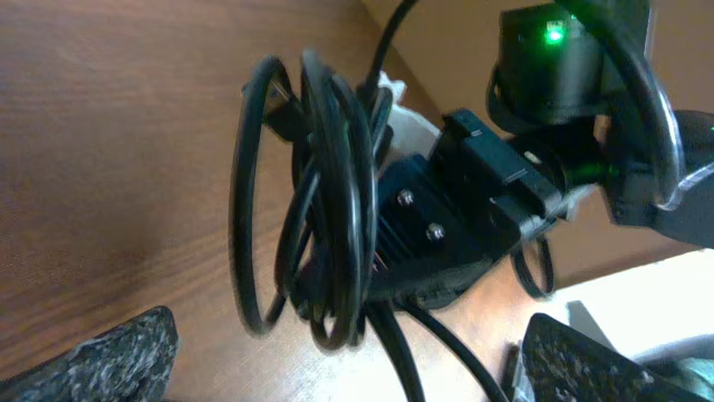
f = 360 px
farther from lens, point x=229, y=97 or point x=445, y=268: point x=229, y=97
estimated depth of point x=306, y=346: 31.5 centimetres
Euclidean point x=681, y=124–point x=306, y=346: 30.4 centimetres
